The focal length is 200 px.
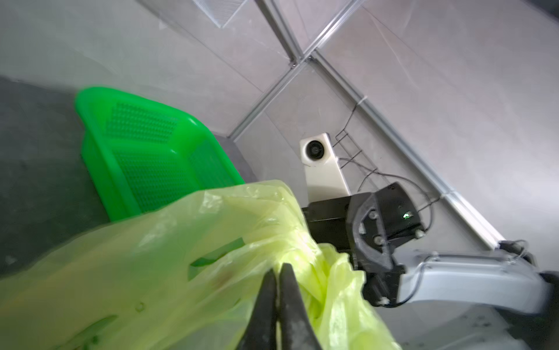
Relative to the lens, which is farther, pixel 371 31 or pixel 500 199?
pixel 371 31

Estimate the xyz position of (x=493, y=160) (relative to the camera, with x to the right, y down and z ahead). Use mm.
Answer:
(628, -20, 570)

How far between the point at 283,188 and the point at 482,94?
0.788m

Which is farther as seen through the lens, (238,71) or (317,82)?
(317,82)

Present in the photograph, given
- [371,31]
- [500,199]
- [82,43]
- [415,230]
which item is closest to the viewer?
[415,230]

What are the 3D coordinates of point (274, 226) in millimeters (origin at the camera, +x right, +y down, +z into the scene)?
(-2, 30, 107)

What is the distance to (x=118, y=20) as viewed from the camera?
36.5cm

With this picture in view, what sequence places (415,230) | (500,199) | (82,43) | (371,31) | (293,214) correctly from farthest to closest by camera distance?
1. (371,31)
2. (500,199)
3. (82,43)
4. (415,230)
5. (293,214)

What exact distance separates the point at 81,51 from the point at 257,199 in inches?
19.04

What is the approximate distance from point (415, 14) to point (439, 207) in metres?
0.603

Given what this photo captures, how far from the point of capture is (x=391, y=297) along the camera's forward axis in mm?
264

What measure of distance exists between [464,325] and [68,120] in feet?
2.411

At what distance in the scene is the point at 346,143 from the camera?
28.68 inches

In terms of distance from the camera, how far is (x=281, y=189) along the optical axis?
5.11 inches

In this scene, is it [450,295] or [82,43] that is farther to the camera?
[82,43]

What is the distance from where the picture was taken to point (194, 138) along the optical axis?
0.500m

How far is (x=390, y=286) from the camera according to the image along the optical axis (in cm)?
26.2

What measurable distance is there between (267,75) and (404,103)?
495 mm

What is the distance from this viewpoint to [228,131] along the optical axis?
86.9cm

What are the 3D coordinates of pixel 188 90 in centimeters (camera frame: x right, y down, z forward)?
(-26.8, -21.3, 57.6)

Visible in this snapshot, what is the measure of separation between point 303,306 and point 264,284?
0.67 inches

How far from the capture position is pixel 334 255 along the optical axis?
11.3 centimetres

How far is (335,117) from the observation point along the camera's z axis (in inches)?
29.40
